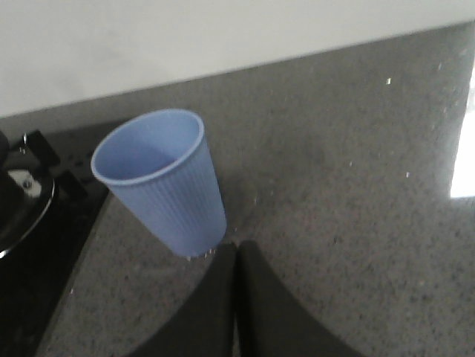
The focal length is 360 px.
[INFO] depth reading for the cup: 0.30 m.
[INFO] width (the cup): 0.07 m.
